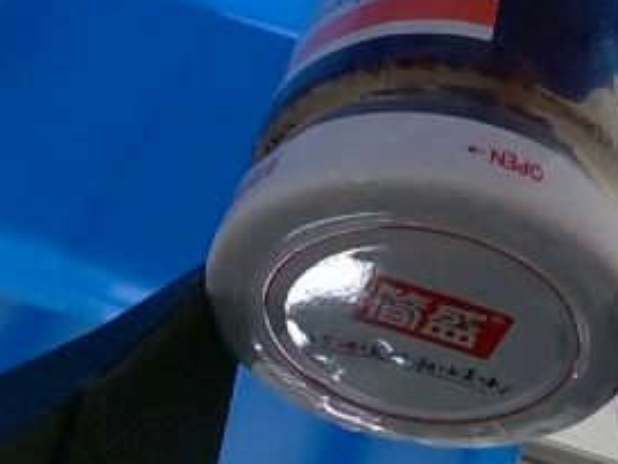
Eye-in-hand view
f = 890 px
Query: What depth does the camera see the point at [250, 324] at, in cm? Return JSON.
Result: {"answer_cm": 13.2}
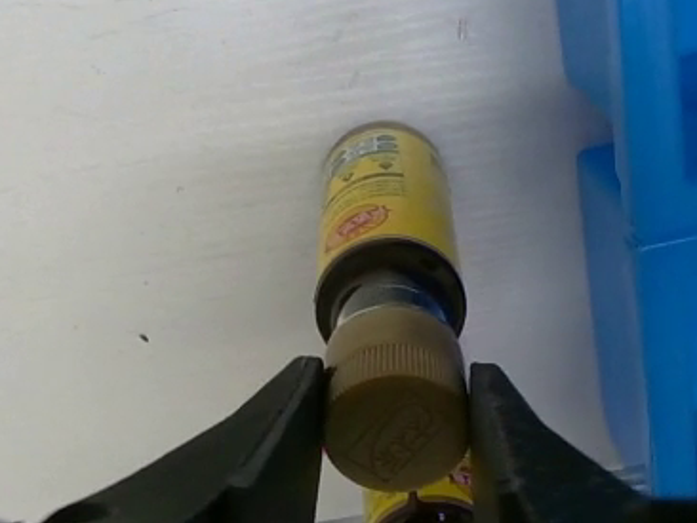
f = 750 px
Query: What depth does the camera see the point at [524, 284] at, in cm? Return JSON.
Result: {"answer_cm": 28.9}
